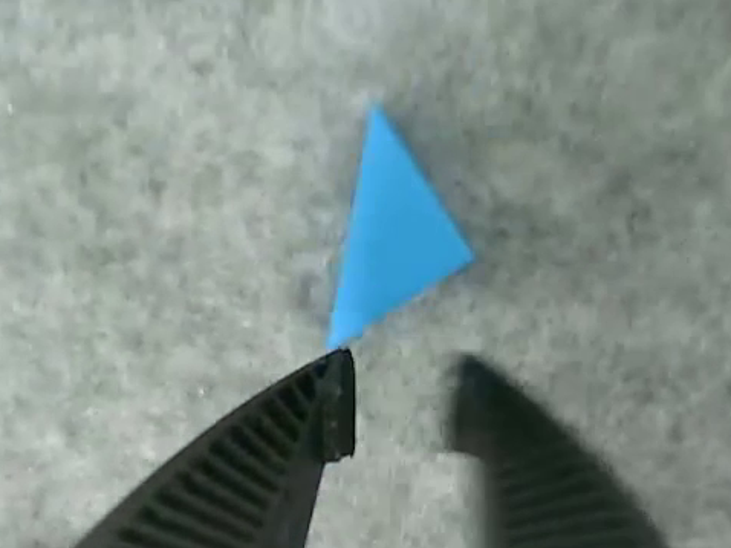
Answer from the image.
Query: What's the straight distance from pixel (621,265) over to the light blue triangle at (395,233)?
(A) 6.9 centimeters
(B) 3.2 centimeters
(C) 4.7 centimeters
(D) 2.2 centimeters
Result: C
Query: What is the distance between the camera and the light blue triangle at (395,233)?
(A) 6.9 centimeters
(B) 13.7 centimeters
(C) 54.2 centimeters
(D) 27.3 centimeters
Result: B
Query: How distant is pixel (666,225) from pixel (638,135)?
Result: 1.9 centimeters
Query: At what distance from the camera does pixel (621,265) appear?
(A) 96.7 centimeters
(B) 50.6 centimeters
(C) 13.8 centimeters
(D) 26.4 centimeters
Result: C
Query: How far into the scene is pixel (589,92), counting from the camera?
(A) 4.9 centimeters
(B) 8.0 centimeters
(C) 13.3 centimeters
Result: C
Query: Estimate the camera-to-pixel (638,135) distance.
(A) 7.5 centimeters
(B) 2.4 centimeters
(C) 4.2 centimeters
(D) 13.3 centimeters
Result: D
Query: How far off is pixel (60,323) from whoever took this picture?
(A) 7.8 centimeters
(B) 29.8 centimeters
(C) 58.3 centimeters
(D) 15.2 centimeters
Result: D
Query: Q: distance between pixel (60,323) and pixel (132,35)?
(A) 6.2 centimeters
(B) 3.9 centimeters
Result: A
